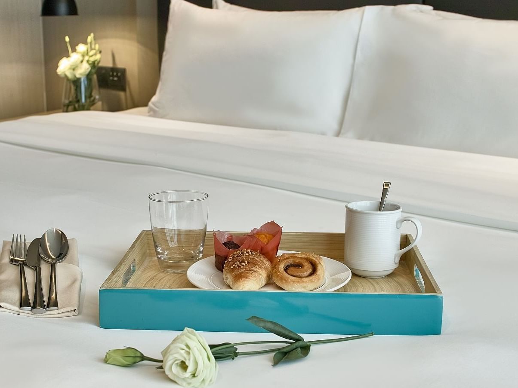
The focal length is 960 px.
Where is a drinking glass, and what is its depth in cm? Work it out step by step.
Location: (178, 228)
Opposite edges: (176, 273), (180, 190)
Size in pixels = sqrt((180 - 176)^2 + (273 - 190)^2) = 83 px
True size ≈ 10.4 cm
Distance = focal length * true size / size in pixels = 960 * 10.4 / 83 = 120.3 cm
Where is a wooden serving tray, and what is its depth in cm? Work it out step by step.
Location: (287, 308)
Opposite edges: (99, 294), (441, 299)
Size in pixels = sqrt((441 - 99)^2 + (299 - 294)^2) = 342 px
True size ≈ 38.5 cm
Distance = focal length * true size / size in pixels = 960 * 38.5 / 342 = 108.1 cm
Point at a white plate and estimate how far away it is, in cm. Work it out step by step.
Location: (216, 276)
Opposite edges: (187, 274), (350, 276)
Size in pixels = sqrt((350 - 187)^2 + (276 - 274)^2) = 163 px
True size ≈ 19.9 cm
Distance = focal length * true size / size in pixels = 960 * 19.9 / 163 = 117.2 cm
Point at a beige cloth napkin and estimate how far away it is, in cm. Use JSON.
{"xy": [63, 283], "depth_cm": 118.4}
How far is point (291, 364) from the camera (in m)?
1.01
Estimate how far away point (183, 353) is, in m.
0.95
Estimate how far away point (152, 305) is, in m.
1.08
